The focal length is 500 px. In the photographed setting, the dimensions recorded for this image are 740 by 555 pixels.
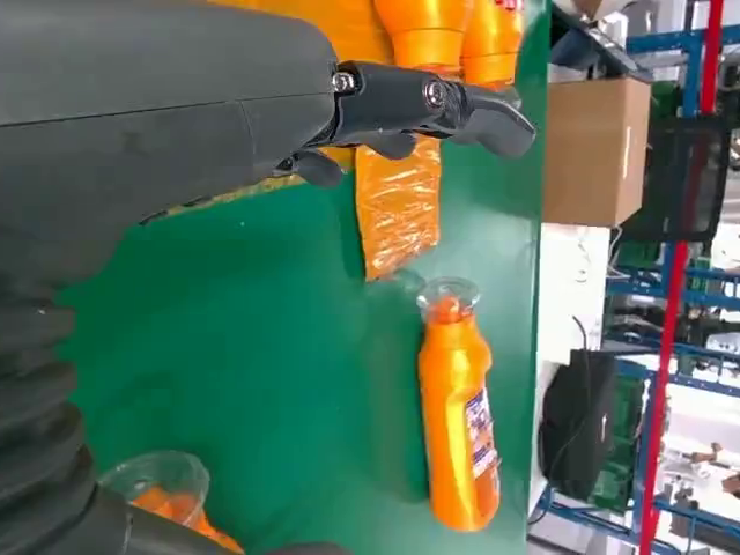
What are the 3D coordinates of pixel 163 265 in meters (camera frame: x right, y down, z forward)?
(-0.111, -0.007, 0.278)

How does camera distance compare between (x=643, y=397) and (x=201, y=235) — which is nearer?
(x=201, y=235)

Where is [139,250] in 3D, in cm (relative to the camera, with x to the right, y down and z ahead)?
(-11.9, -1.4, 26.6)

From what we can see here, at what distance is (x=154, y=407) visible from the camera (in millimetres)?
286

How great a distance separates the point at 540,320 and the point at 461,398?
0.387 metres

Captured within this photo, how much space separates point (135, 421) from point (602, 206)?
0.671 meters

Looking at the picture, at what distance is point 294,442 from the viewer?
0.387 metres

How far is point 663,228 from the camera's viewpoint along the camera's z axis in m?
1.791

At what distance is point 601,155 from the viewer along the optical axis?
2.304ft

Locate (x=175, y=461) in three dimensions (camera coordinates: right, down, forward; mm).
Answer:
(-107, 102, 281)

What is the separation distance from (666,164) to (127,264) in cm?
197.1

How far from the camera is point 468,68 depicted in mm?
450

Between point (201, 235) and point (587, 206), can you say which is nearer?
point (201, 235)

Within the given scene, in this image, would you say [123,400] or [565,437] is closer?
[123,400]

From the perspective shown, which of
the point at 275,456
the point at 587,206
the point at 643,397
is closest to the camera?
the point at 275,456

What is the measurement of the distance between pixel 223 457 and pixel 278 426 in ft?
0.159

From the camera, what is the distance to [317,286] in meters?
0.385

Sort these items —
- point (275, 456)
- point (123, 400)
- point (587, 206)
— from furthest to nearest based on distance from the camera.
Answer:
point (587, 206), point (275, 456), point (123, 400)

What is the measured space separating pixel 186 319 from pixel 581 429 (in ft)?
2.782

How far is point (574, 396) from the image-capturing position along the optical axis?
91.3 centimetres

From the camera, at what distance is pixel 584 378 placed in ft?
3.010

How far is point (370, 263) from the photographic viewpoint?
1.402 ft

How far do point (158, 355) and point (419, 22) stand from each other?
0.908 feet
